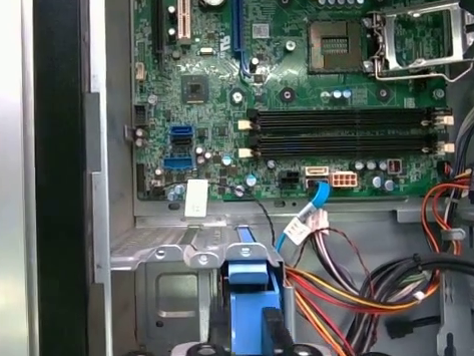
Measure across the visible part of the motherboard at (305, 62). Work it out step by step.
Real size ≈ 22.0 cm
Edge pixels: (133, 64), (422, 61)
Apparent size = √((422 − 133)² + (64 − 61)²) = 289 px
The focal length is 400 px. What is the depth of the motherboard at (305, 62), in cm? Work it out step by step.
Depth = focal length × real size ÷ apparent size = 400 × 22.0 ÷ 289 = 30.4 cm
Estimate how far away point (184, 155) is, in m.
0.309
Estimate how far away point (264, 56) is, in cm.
31.2
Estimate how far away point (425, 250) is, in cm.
31.9
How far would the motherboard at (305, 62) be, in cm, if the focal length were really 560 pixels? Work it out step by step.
Depth = focal length × real size ÷ apparent size = 560 × 22.0 ÷ 289 = 42.6 cm
